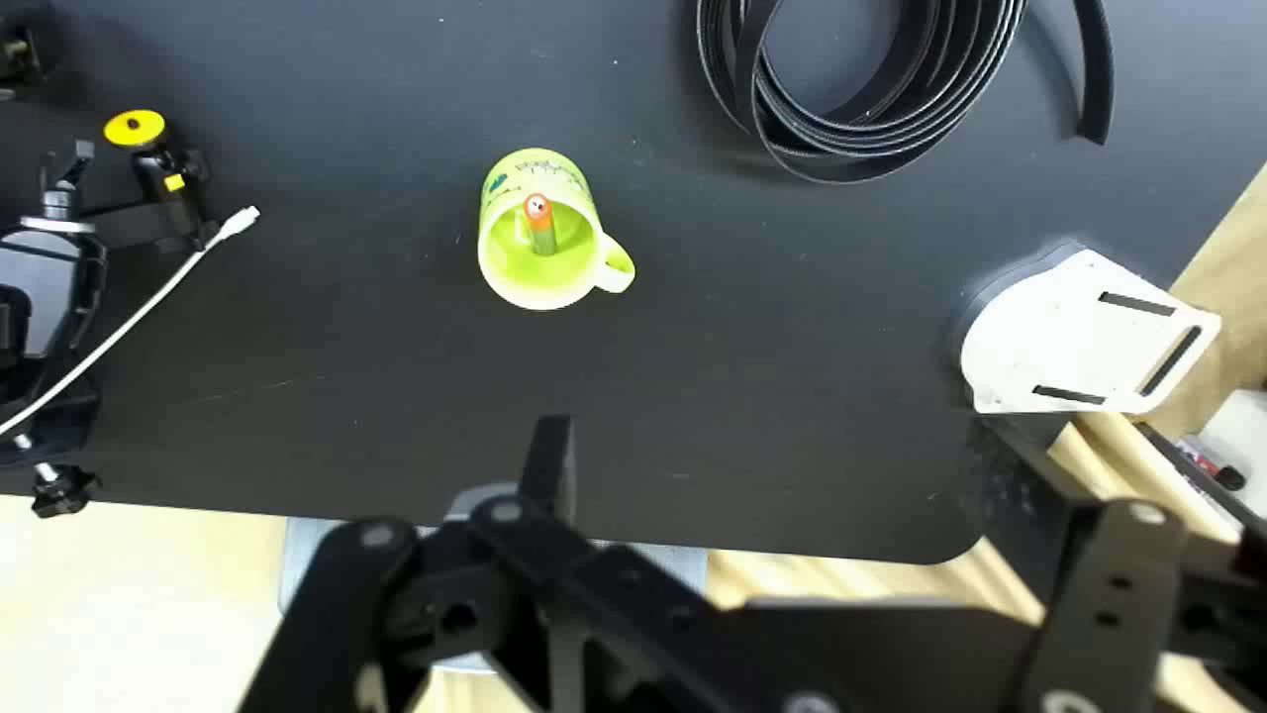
Depth reading at the red marker? I need it in inches. A rough figure will do. Format: JSON

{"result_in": 19}

Planning a pinch grasp on the lime-green mug: how wide is it? I need it in inches. A rough figure will do. Format: JSON

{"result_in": 4}

The lime-green mug is how far from the camera? I need it in inches. A rough figure will do. Format: JSON

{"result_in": 21}

